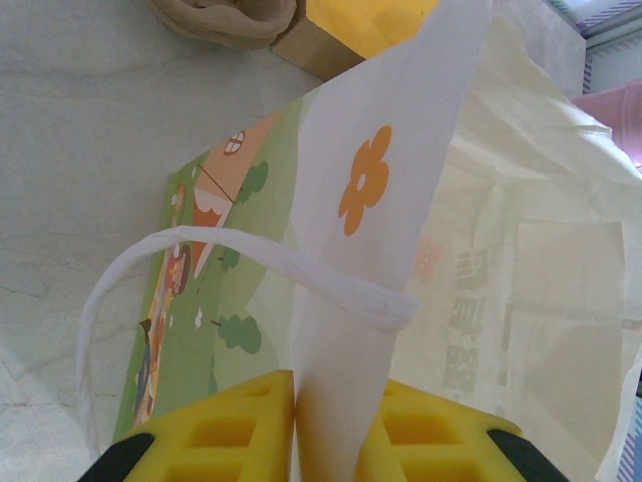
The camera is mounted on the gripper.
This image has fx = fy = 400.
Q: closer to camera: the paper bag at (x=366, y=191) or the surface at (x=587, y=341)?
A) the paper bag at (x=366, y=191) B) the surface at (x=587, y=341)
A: A)
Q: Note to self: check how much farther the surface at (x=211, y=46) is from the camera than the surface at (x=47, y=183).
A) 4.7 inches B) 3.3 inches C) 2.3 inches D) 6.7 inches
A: C)
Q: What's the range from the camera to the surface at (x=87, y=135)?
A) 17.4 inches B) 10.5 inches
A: B)
